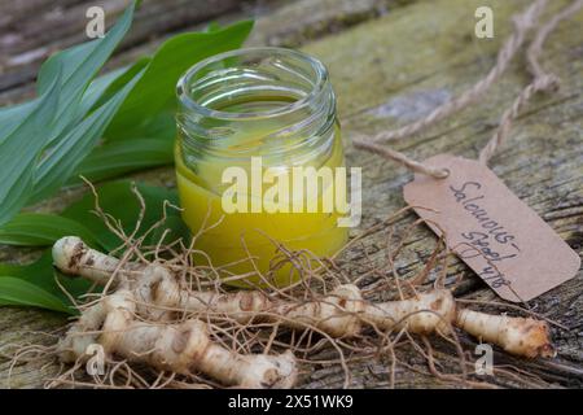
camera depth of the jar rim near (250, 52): 39.7 cm.
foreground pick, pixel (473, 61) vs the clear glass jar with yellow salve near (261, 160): The clear glass jar with yellow salve near (261, 160).
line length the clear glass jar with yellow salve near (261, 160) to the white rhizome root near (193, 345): 5.5 cm.
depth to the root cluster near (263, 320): 36.8 cm.
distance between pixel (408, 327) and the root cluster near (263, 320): 3.8 cm.
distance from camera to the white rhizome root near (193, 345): 34.3 cm.
